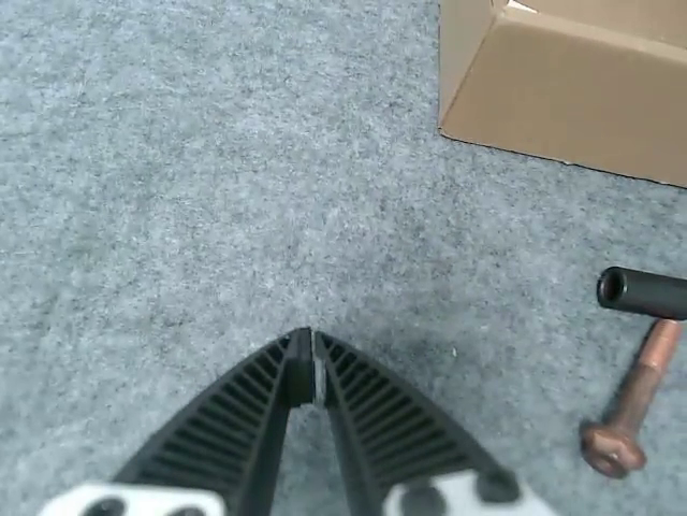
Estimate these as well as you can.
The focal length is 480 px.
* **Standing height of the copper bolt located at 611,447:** 1.5 cm
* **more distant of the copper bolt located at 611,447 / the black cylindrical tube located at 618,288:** the black cylindrical tube
